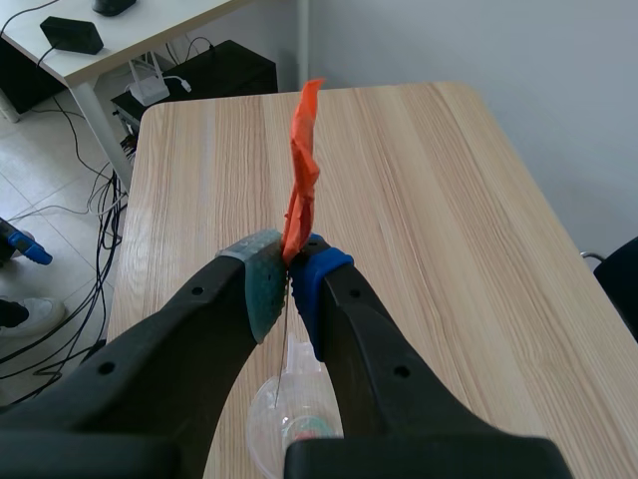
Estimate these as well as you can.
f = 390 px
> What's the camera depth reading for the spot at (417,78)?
1.167m.
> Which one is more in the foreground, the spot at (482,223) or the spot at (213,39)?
The spot at (482,223).
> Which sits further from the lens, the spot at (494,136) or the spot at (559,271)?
The spot at (494,136).
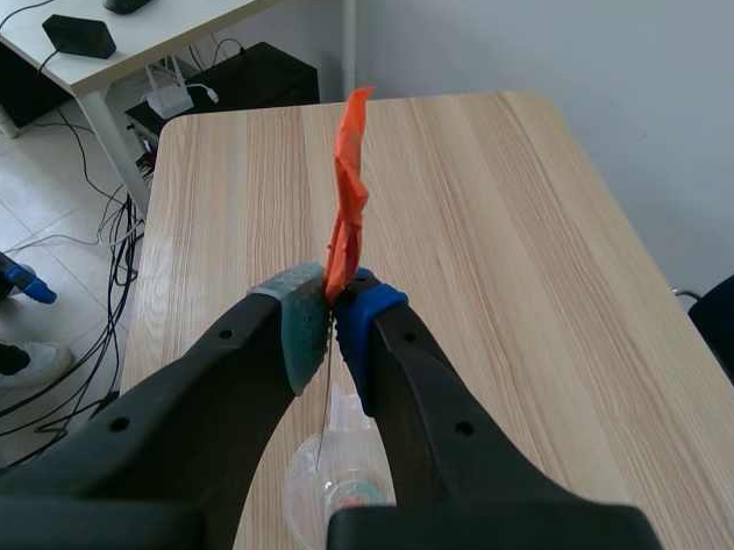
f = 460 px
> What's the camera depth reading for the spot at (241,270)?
0.524m.
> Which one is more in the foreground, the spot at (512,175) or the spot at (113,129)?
The spot at (512,175).
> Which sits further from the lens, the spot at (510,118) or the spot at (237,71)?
The spot at (237,71).
